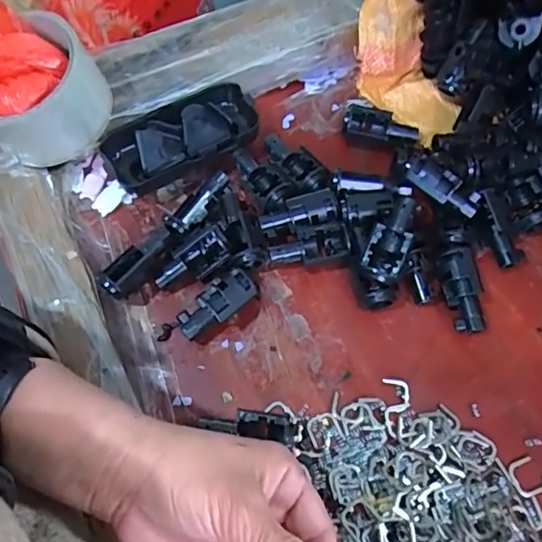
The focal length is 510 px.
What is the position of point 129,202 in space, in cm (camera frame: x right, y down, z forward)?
(-10.0, -4.8, 36.0)

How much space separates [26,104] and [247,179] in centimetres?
14.5

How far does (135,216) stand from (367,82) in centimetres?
20.2

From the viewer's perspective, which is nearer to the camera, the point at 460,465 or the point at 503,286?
the point at 460,465

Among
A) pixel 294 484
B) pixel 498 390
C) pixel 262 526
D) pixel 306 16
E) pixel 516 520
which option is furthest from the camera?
pixel 306 16

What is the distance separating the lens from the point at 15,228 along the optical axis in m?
0.332

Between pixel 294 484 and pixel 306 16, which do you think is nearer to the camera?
pixel 294 484

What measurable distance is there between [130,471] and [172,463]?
18 millimetres

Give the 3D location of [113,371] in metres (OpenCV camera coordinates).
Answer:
(-0.092, 0.058, 0.297)

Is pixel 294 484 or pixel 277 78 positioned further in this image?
pixel 277 78

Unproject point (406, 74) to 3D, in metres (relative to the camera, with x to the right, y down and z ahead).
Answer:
(0.107, -0.155, 0.403)

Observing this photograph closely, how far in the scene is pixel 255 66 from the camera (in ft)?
1.242

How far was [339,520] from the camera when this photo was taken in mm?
273

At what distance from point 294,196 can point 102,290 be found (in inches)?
5.46

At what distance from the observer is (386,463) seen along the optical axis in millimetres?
284

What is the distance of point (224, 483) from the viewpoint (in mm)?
212

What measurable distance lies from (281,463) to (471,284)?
159 millimetres

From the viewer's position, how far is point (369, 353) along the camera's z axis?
314mm

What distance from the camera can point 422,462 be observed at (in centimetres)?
28.4

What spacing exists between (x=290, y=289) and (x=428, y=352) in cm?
9.5

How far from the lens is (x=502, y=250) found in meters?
0.321

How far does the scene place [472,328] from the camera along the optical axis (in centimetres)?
30.4

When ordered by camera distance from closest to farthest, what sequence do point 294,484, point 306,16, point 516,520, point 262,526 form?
point 262,526 < point 294,484 < point 516,520 < point 306,16
